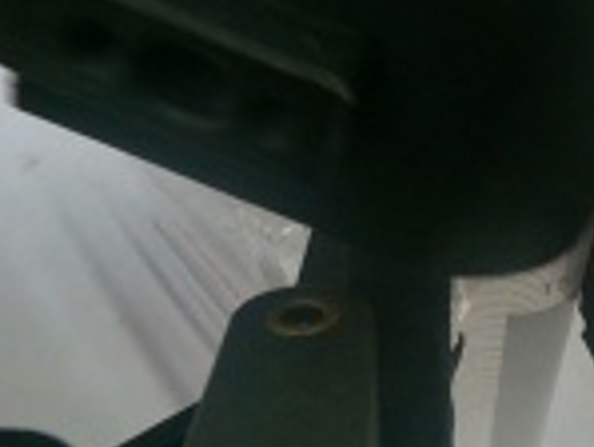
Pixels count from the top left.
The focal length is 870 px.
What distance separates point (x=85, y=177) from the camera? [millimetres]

about 267 millimetres

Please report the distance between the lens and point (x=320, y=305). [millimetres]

about 89 millimetres

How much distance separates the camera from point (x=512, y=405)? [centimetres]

about 12.4 centimetres

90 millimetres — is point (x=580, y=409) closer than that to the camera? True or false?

false

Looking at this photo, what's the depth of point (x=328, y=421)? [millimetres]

about 73 millimetres

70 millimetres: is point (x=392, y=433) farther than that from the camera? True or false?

true

